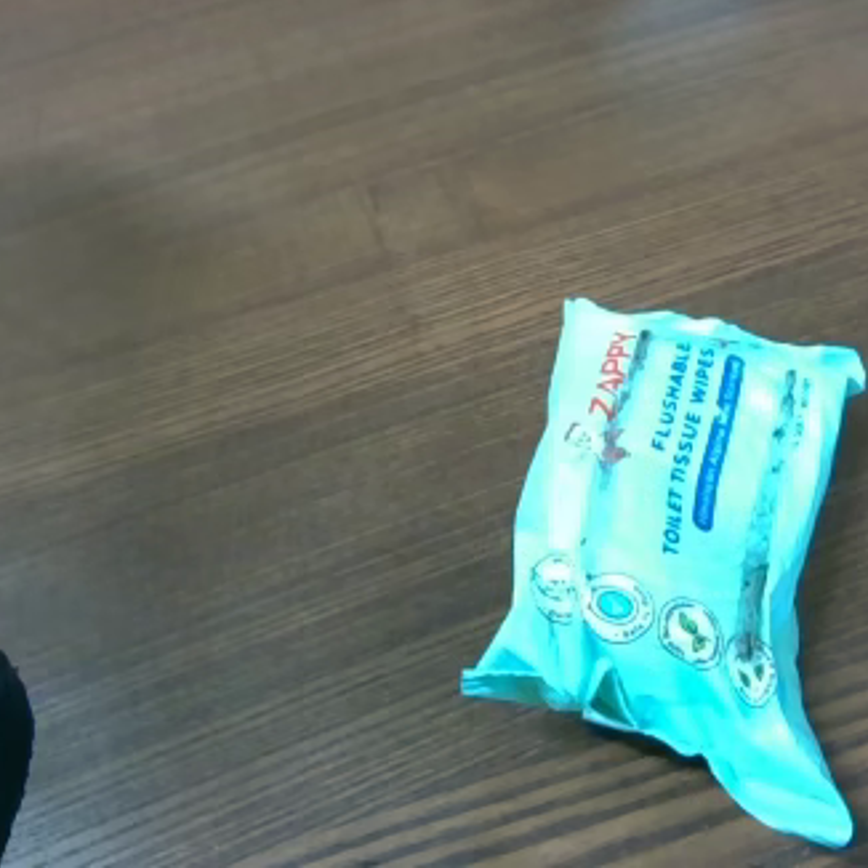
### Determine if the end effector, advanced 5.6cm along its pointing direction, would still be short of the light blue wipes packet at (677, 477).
Yes.

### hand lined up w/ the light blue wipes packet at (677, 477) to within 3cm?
No.

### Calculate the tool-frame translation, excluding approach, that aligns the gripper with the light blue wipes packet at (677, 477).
Right by 4.5cm / down by 2.9cm.

